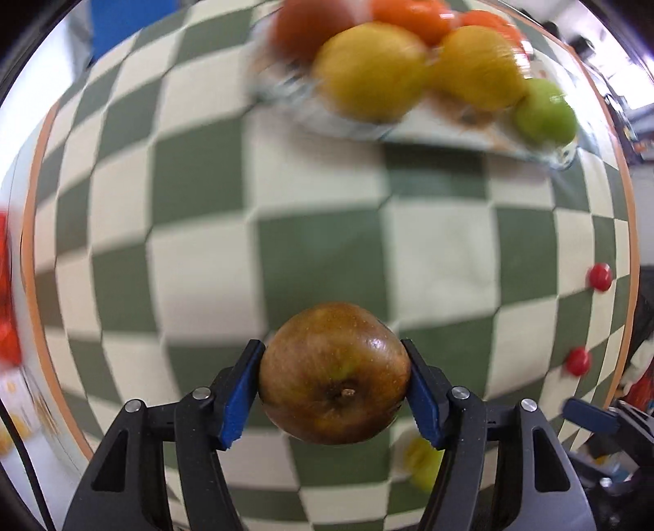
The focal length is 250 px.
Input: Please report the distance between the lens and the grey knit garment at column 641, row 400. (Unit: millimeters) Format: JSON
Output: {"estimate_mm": null}
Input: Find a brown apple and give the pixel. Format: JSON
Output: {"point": [334, 374]}
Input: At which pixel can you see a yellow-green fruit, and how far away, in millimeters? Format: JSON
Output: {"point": [423, 457], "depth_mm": 124}
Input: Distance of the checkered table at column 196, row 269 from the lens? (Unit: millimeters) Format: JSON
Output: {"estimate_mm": 145}
